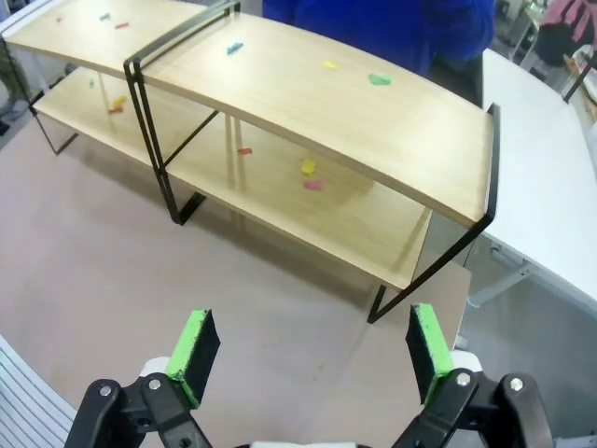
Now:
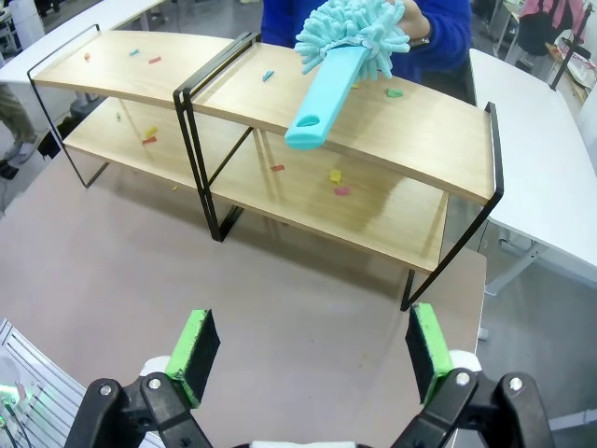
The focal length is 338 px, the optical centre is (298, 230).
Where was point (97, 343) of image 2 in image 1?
[46, 321]
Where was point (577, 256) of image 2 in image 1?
[570, 282]
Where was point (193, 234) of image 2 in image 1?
[155, 215]
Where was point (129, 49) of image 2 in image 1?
[100, 12]
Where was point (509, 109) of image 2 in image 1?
[516, 115]
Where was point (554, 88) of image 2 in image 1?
[567, 100]
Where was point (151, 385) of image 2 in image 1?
on the gripper
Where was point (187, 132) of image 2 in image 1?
[139, 106]
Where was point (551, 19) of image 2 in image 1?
[572, 31]
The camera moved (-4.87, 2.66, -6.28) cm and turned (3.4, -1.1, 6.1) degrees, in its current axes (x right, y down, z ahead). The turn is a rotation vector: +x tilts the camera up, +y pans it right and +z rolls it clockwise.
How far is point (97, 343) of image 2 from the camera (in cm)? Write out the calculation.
Same point in image 1: (46, 321)
Lens distortion: too large to triangulate
Estimated depth ≈ 54.7 cm
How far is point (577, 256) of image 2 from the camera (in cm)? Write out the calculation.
Same point in image 1: (570, 282)
Lens distortion: too large to triangulate
Estimated depth ≈ 72.7 cm
